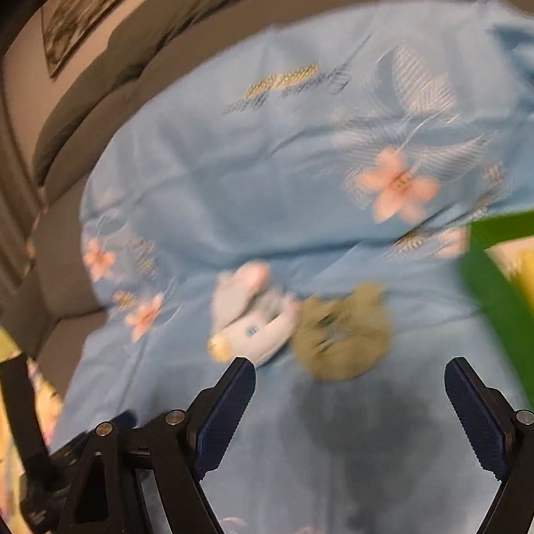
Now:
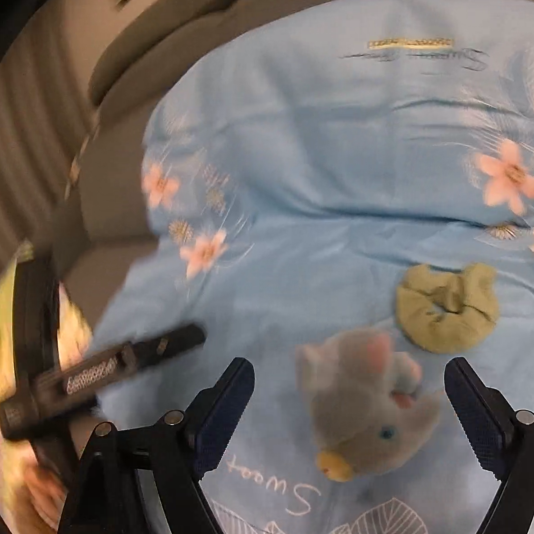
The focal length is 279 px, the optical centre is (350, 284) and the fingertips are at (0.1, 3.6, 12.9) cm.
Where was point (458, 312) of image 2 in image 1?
[348, 337]
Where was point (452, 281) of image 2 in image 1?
[340, 307]
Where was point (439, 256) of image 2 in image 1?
[337, 283]
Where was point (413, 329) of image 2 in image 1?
[309, 362]
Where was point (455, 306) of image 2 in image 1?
[345, 331]
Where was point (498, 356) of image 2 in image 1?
[400, 375]
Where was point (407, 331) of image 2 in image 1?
[305, 366]
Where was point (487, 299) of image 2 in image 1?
[376, 318]
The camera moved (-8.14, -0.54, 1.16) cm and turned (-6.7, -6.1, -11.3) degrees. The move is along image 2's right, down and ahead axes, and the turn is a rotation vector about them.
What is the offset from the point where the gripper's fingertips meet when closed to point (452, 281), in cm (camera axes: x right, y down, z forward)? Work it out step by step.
Match in image 1: (340, 307)
Lens distortion: small
Corrected for the turn = (340, 307) rotated by (6.7, 6.1, 11.3) degrees = (368, 275)
Parallax in x = 368 − 452 = -84 px
Pixels from centre = 368 − 350 = 18 px
Depth = (focal length × move right − pixels from centre × move ahead) ÷ parallax = (279 × (-8.14) − 18 × 1.16) ÷ (-84) = (-2271.06 − 20.88) ÷ (-84) = -2291.94 ÷ (-84) = 27.3 cm
Right of the camera ≈ 10.5 cm
Down from the camera ≈ -0.4 cm
From the fingertips = (right, down, depth) − fingertips = (10.5, -0.4, 27.3) − (0.1, 3.6, 12.9) = (10.4, -4.0, 14.4) cm
Between the fingers? no
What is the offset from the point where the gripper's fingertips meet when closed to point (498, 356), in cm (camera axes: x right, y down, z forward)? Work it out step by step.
Match in image 1: (400, 375)
Lens distortion: too large to triangulate
Depth ≈ 22.4 cm
Right of the camera ≈ 13.6 cm
Down from the camera ≈ 6.6 cm
From the fingertips = (right, down, depth) − fingertips = (13.6, 6.6, 22.4) − (0.1, 3.6, 12.9) = (13.5, 3.0, 9.5) cm
Between the fingers? no
